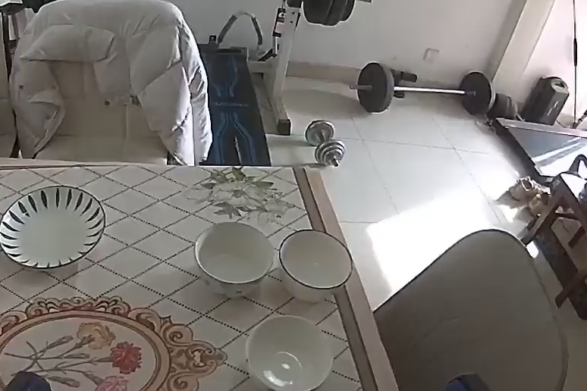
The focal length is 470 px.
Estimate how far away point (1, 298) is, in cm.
63.4
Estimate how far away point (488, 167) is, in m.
2.402
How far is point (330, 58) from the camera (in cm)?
262.2
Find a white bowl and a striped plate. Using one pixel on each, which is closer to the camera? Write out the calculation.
White bowl: at (290, 355), depth: about 65.1 cm
Striped plate: at (54, 225), depth: about 74.3 cm
Depths: 65.1 < 74.3
Answer: white bowl
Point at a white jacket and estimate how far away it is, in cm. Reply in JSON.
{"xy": [138, 44], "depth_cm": 118.8}
